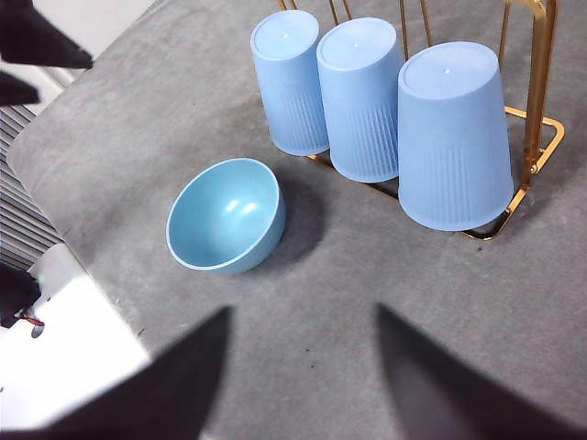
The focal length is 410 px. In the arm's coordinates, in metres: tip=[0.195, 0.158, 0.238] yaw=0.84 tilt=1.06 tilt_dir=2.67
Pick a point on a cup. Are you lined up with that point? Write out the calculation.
Cup: at (455, 170)
Spot straight below the gripper: (428, 433)
Error right in the picture ≈ 0.057 m
Error up in the picture ≈ 0.131 m
Picture right, in the arm's axes = (cos(yaw), sin(yaw)) = (cos(0.84), sin(0.84)) = (0.667, 0.745)
Picture up, in the arm's axes = (-sin(yaw), cos(yaw)) = (-0.745, 0.667)
Move = error right · picture right + error up · picture up = 0.057 · (0.667, 0.745) + 0.131 · (-0.745, 0.667) = (-0.060, 0.130) m
Target = tip + move = (0.195, 0.158) + (-0.060, 0.130) = (0.135, 0.288) m
Length of the move = √((-0.060)² + 0.130²) = 0.143 m
Lined up (within 0.02 m)? 0.143 ≥ 0.02, so no
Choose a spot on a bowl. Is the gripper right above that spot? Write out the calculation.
Bowl: at (227, 217)
Spot straight below the gripper: (428, 433)
Error right in the picture ≈ -0.167 m
Error up in the picture ≈ 0.209 m
Picture right, in the arm's axes = (cos(yaw), sin(yaw)) = (cos(0.84), sin(0.84)) = (0.667, 0.745)
Picture up, in the arm's axes = (-sin(yaw), cos(yaw)) = (-0.745, 0.667)
Move = error right · picture right + error up · picture up = -0.167 · (0.667, 0.745) + 0.209 · (-0.745, 0.667) = (-0.267, 0.015) m
Target = tip + move = (0.195, 0.158) + (-0.267, 0.015) = (-0.072, 0.173) m
Length of the move = √((-0.267)² + 0.015²) = 0.267 m
Lined up (within 0.02 m)? 0.267 ≥ 0.02, so no
